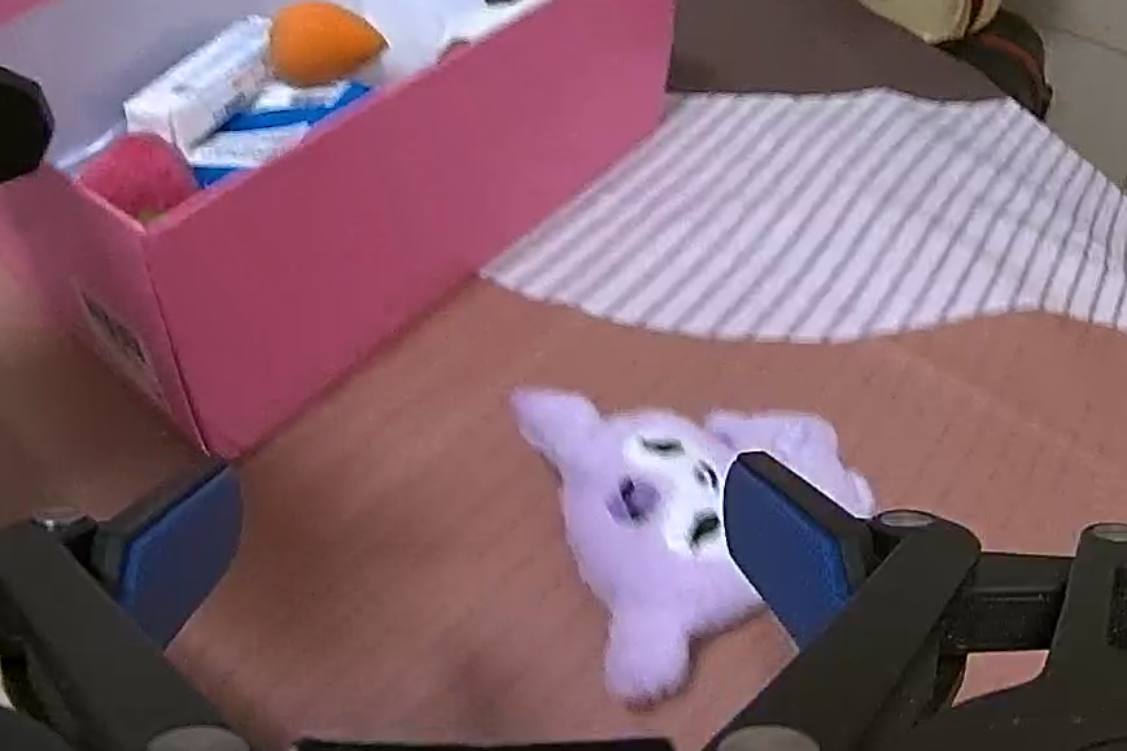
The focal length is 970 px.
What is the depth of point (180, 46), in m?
0.484
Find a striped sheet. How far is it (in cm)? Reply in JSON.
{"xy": [802, 219], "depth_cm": 42.9}
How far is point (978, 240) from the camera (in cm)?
42.1
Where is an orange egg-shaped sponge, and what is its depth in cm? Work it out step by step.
Pixel: (319, 38)
Endpoints: (268, 54), (375, 27)
Size in pixels = sqrt((375 - 268)**2 + (54 - 27)**2) = 110 px
Physical size ~ 5.2 cm
Depth = focal length * physical size / size in pixels = 970 * 5.2 / 110 = 45.9 cm
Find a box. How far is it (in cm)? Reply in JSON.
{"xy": [254, 296], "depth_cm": 30.4}
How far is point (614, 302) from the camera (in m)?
0.397
